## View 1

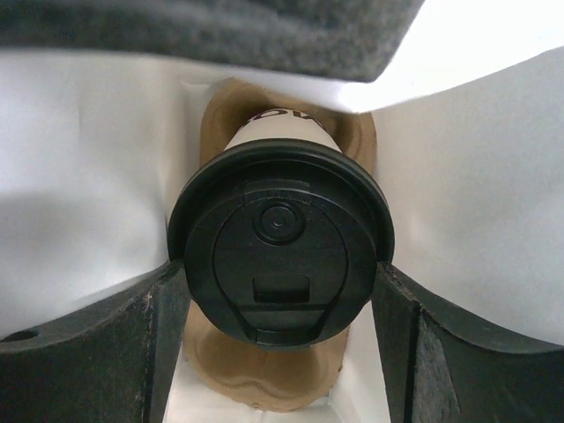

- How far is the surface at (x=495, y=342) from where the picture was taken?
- Looking through the camera, the surface at (x=495, y=342) is about 60 mm away.
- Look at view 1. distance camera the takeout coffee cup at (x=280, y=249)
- The takeout coffee cup at (x=280, y=249) lies at roughly 125 mm from the camera.
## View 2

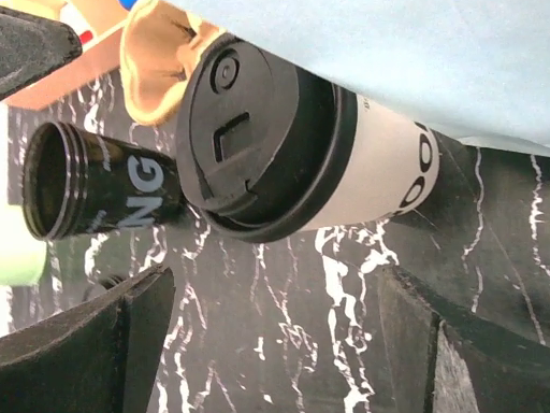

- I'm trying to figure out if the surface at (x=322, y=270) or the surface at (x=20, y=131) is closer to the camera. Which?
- Between the surface at (x=20, y=131) and the surface at (x=322, y=270), the nearer to the camera turns out to be the surface at (x=322, y=270).
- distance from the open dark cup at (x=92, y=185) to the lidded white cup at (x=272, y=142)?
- The straight-line distance between the open dark cup at (x=92, y=185) and the lidded white cup at (x=272, y=142) is 212 mm.
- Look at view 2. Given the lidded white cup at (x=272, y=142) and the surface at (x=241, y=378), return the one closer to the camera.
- Comparing the lidded white cup at (x=272, y=142) with the surface at (x=241, y=378), the nearer to the camera is the lidded white cup at (x=272, y=142).
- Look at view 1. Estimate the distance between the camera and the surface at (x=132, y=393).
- The surface at (x=132, y=393) appears at a camera distance of 87 mm.
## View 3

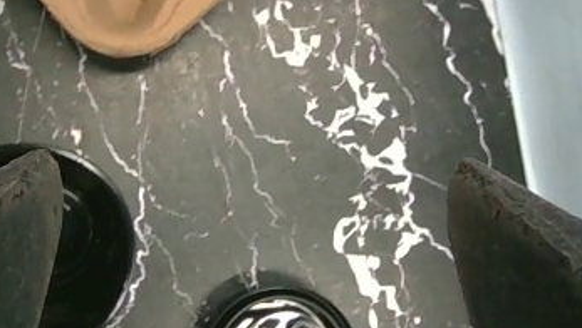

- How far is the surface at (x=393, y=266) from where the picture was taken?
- The surface at (x=393, y=266) sits 436 mm from the camera.
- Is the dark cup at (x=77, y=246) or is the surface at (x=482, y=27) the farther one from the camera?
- Depth comparison of the dark cup at (x=77, y=246) and the surface at (x=482, y=27): the farther is the surface at (x=482, y=27).
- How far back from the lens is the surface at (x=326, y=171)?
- The camera is separated from the surface at (x=326, y=171) by 426 mm.
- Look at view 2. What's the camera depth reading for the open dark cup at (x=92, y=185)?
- The estimated depth of the open dark cup at (x=92, y=185) from the camera is 332 mm.
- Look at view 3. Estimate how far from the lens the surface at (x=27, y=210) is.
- The surface at (x=27, y=210) appears at a camera distance of 126 mm.
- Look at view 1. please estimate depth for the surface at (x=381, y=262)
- The camera is separated from the surface at (x=381, y=262) by 128 mm.
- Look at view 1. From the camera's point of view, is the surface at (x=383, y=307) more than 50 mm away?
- Yes.
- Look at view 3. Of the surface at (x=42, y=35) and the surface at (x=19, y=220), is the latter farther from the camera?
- No.
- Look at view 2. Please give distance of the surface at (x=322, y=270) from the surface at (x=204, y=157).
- The distance of the surface at (x=322, y=270) from the surface at (x=204, y=157) is about 139 mm.
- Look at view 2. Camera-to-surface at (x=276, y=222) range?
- The surface at (x=276, y=222) lies at roughly 176 mm from the camera.
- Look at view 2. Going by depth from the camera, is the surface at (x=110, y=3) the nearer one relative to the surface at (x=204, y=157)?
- No.
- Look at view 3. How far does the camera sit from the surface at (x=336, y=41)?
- The surface at (x=336, y=41) lies at roughly 426 mm from the camera.
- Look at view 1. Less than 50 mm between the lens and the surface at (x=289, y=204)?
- No.
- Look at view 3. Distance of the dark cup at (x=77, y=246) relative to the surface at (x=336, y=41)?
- The Euclidean distance from the surface at (x=336, y=41) to the dark cup at (x=77, y=246) measures 200 mm.
